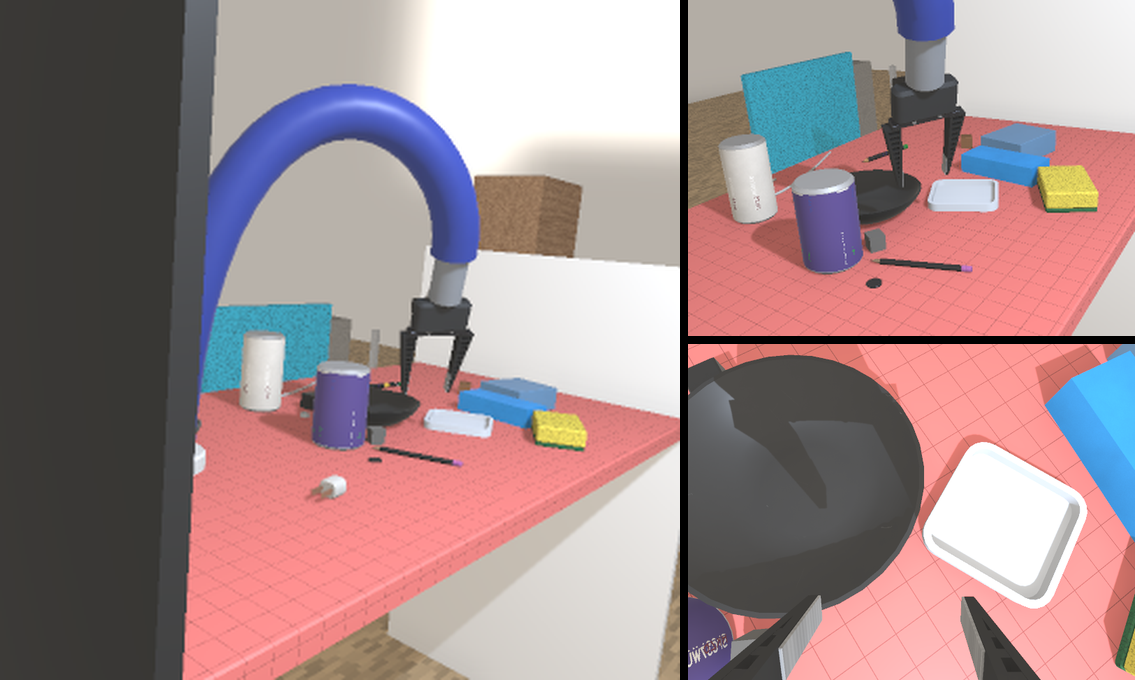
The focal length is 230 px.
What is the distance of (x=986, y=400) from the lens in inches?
7.85

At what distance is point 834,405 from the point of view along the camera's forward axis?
0.173 meters

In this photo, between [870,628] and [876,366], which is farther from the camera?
[876,366]

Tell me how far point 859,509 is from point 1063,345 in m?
0.243

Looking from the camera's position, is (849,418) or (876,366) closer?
(849,418)

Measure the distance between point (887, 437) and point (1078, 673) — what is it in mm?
220

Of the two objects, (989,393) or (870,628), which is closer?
(870,628)

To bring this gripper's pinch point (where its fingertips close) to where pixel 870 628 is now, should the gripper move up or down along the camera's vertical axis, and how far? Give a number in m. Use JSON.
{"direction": "down", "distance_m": 0.039}

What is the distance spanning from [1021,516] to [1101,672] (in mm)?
125

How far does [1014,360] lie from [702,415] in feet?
0.829

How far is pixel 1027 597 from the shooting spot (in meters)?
0.168

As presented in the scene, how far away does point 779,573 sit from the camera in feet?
0.494

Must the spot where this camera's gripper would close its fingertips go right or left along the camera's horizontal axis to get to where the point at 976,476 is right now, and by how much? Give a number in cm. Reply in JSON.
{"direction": "right", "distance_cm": 6.2}

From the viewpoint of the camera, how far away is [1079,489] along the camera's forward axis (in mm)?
190

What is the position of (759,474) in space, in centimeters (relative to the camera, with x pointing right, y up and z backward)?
(-11.5, 2.8, -17.2)

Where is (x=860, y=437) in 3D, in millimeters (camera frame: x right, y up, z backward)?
(-39, 57, -177)

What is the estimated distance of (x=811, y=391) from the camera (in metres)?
0.169

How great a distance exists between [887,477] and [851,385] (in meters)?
0.070

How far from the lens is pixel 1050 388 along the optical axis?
0.675 feet

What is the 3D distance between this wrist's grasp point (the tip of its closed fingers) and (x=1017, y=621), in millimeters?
116

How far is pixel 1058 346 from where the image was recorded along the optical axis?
8.44 inches

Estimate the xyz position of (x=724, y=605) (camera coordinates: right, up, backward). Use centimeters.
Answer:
(-10.3, -5.2, -12.5)

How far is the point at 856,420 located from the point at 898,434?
3.9cm

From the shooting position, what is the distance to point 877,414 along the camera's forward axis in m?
0.165

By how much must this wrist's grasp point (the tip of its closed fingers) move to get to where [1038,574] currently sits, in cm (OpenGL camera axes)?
(10.5, -0.4, -7.0)
